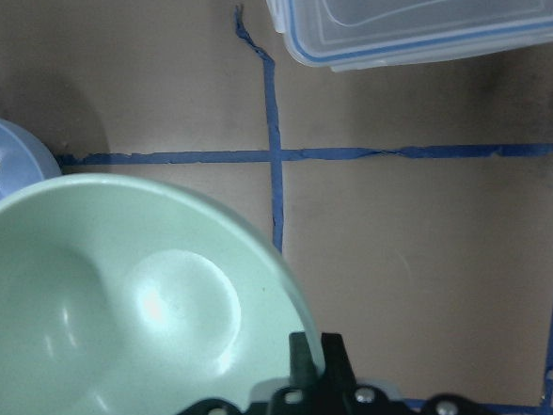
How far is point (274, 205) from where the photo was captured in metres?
0.38

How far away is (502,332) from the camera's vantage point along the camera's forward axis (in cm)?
37.6

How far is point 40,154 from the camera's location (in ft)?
1.19

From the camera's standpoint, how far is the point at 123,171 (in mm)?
400

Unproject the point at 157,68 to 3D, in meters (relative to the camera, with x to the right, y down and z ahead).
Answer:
(-0.100, -0.117, 0.367)

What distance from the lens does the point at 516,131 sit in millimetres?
330

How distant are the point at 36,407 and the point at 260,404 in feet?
0.36

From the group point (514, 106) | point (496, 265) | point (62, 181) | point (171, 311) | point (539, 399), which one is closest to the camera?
point (62, 181)

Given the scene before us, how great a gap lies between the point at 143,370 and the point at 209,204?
10.4 centimetres

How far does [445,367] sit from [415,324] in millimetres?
52

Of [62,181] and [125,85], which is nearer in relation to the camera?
[62,181]

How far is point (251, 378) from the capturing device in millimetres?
189

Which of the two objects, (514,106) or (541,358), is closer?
(514,106)

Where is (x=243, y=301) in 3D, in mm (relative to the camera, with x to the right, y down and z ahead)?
(-15, 41, 193)

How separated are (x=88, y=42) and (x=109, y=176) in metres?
0.28

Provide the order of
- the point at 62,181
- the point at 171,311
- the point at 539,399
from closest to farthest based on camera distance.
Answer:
the point at 62,181 < the point at 171,311 < the point at 539,399

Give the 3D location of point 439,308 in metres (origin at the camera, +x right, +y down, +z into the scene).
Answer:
(0.143, 0.088, 0.379)

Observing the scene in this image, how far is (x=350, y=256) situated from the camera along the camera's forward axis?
1.249 feet

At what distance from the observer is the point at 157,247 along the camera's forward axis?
191mm

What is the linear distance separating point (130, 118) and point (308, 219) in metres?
0.18

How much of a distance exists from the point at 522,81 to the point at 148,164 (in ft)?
1.03

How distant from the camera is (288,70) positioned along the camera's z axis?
0.35 metres

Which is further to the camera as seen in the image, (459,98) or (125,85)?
(125,85)
